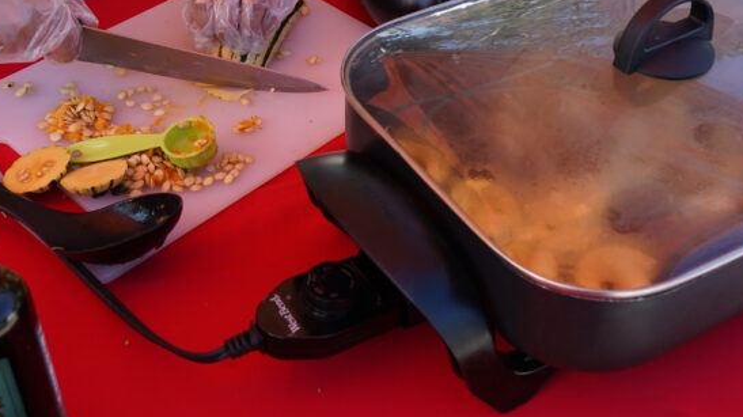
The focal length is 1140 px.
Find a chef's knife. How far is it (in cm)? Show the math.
Location: (182, 63)
Endpoints: (82, 44), (323, 88)
Span in pixels = sqrt((323 - 82)^2 + (88 - 44)^2) = 245 px
Physical span ≈ 21.0 cm
Distance = focal length * physical span / span in pixels = 1140 * 21.0 / 245 = 97.7 cm
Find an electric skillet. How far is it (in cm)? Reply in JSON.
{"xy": [620, 158], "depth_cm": 68.4}
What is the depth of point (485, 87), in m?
0.736
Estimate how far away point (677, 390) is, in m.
0.740
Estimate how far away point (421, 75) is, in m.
0.753
